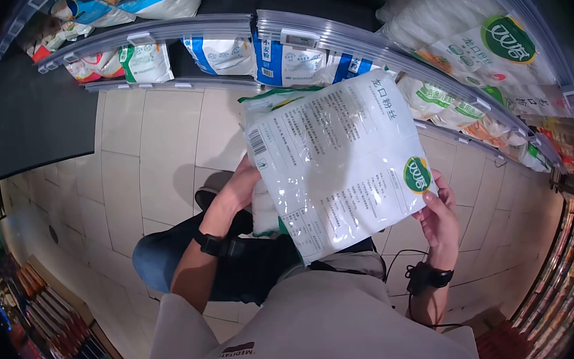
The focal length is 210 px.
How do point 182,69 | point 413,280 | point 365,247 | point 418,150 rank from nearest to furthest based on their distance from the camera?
point 418,150, point 413,280, point 365,247, point 182,69

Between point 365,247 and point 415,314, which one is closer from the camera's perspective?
point 415,314

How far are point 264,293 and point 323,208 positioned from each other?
319 millimetres

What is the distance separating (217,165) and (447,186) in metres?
0.766

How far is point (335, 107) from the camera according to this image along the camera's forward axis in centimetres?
29.5

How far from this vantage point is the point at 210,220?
382mm

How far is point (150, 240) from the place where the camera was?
0.394 meters

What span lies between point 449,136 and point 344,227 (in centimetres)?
74.9

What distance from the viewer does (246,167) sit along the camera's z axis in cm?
40.2

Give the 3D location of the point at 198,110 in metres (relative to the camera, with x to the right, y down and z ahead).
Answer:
(-0.349, -0.269, 0.763)

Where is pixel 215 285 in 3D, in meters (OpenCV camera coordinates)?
(-0.165, 0.243, 0.432)

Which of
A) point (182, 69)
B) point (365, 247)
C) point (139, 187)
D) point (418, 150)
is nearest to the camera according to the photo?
point (418, 150)

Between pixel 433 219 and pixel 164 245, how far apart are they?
53.8cm

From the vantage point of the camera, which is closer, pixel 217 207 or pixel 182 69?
pixel 217 207

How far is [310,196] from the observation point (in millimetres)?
311

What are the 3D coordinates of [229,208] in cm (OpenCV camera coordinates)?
(-10.9, 5.4, 39.5)

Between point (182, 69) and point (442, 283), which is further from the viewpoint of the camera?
point (182, 69)

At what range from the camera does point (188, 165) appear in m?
0.809

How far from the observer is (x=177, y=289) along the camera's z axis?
1.066ft

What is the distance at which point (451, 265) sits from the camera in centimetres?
29.8

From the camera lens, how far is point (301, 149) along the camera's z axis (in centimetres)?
30.6

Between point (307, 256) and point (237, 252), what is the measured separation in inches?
6.05

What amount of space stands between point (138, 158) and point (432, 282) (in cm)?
109.9
